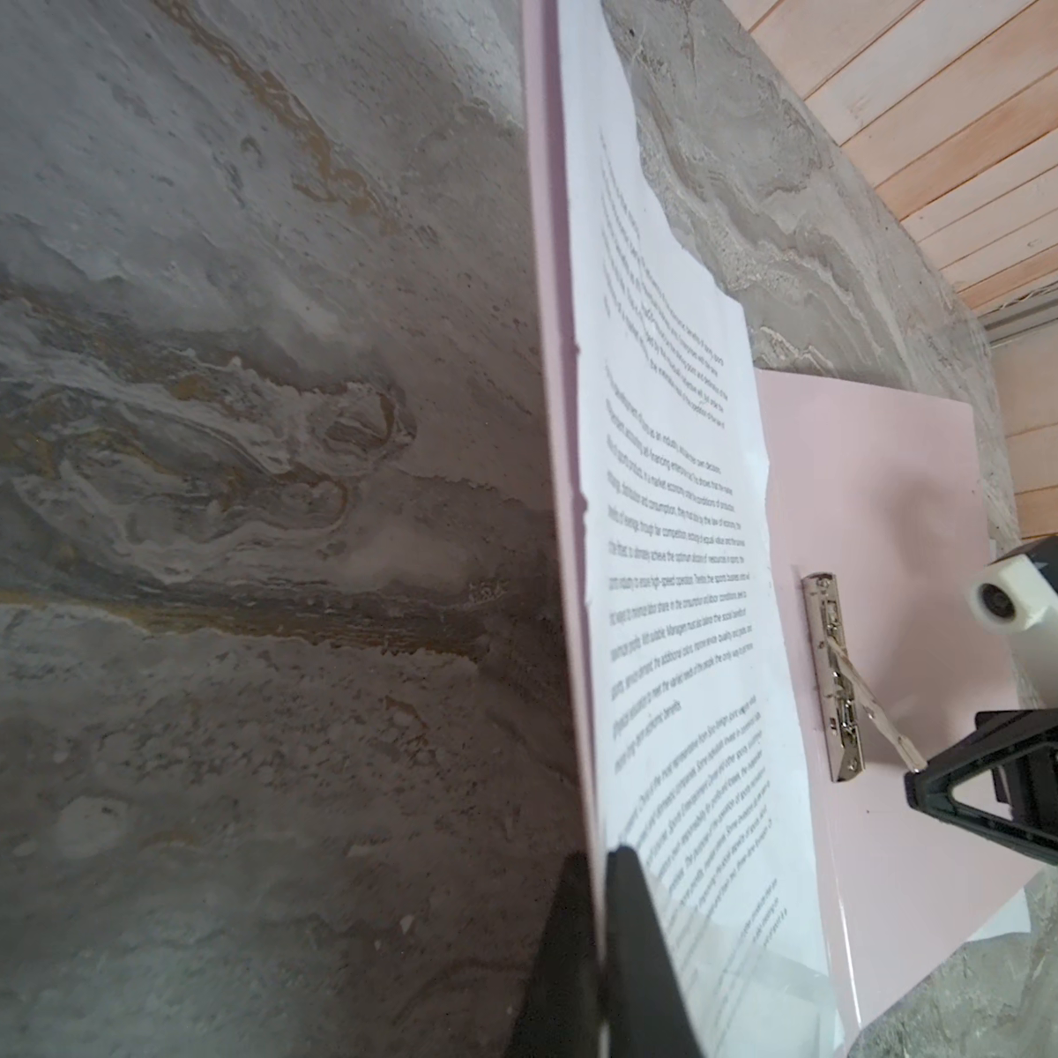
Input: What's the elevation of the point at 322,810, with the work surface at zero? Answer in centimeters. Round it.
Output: 0
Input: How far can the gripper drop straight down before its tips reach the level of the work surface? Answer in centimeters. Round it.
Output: 8
